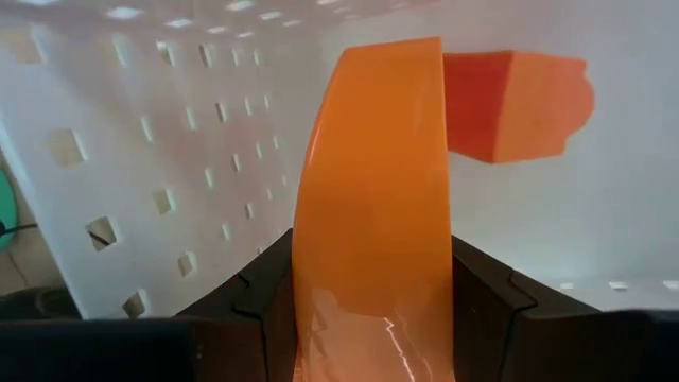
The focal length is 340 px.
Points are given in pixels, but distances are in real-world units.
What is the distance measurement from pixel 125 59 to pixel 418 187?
8.0 cm

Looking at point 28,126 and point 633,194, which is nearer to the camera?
point 28,126

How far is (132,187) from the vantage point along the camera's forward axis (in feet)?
0.283

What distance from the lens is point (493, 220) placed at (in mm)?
167

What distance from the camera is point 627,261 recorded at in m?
0.157

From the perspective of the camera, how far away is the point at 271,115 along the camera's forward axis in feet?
0.545

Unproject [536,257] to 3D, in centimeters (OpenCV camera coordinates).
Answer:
(9.7, 3.2, 16.8)

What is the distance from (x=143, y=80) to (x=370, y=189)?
68 mm

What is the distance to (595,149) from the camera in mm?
148

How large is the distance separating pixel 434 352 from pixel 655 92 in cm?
14.2

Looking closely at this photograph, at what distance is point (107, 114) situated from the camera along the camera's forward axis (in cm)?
8.1

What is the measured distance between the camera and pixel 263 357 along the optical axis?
0.205 feet

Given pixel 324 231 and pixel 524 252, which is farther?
pixel 524 252

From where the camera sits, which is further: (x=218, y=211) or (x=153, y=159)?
(x=218, y=211)

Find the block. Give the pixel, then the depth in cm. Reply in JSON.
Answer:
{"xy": [371, 233], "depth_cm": 7.7}

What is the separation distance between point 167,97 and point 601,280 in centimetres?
19.9

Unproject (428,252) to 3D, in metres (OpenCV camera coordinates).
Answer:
(0.020, 0.013, 0.076)

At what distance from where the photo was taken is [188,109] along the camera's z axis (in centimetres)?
11.0
